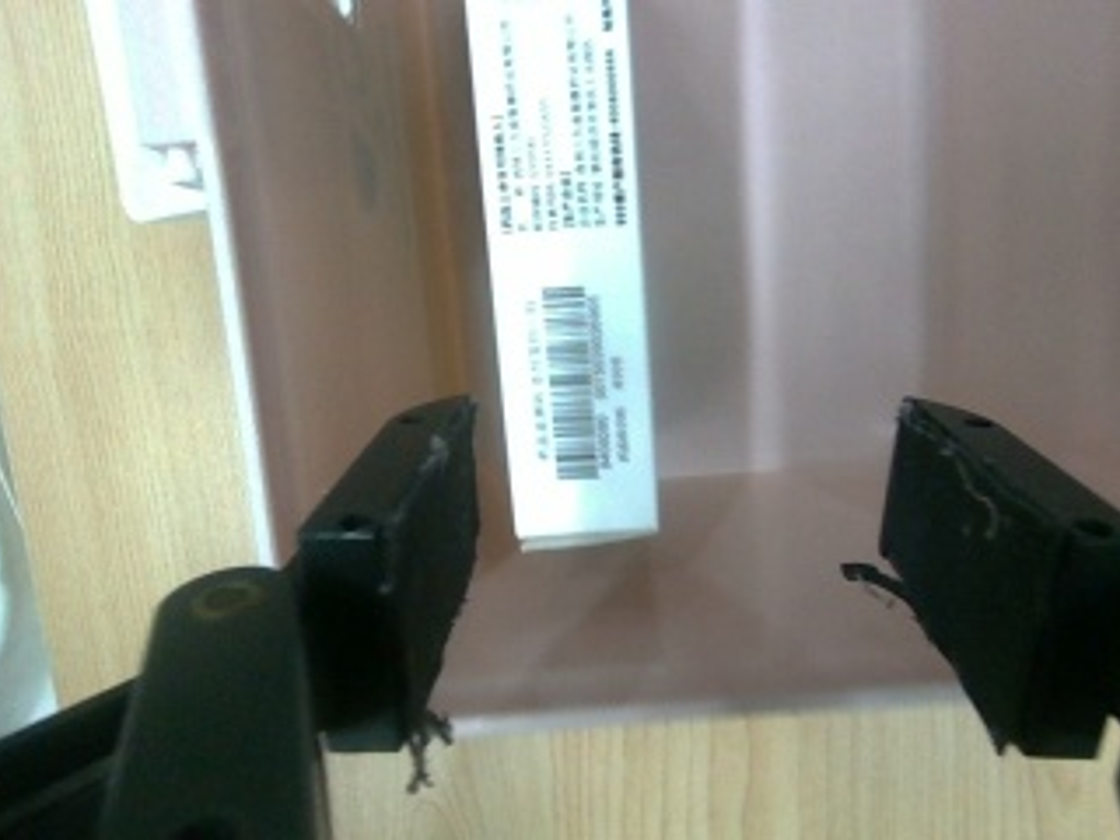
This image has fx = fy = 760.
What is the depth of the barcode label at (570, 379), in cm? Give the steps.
Physical size ≈ 3.6 cm
Endpoints: (565, 287), (576, 476)
Apparent size = √((576 - 565)² + (476 - 287)²) = 189 px
Depth = focal length · physical size / apparent size = 760 · 3.6 / 189 = 14.5 cm
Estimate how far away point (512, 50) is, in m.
0.133
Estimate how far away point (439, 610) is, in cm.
8.5
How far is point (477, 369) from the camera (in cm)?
23.0
